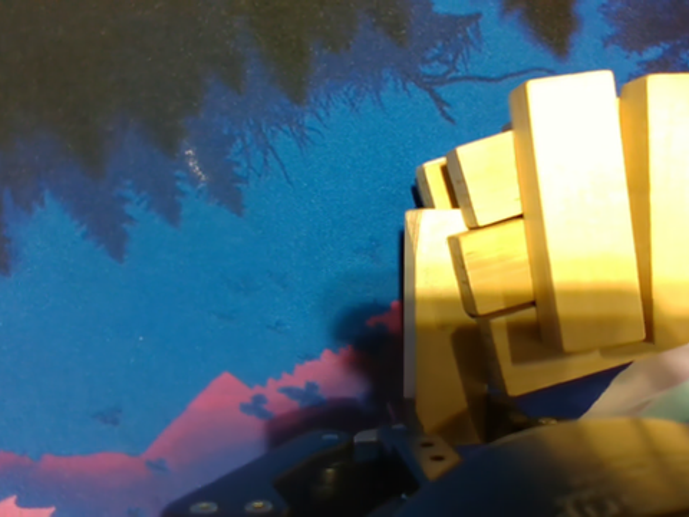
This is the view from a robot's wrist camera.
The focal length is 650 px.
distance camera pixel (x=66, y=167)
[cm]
roughly 25 cm
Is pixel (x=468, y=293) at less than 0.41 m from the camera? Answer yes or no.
yes
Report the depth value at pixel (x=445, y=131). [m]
roughly 0.26 m
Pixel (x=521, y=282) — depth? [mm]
roughly 194 mm
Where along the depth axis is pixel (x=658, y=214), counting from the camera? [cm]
roughly 18 cm
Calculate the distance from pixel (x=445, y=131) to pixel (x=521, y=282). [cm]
roughly 9 cm
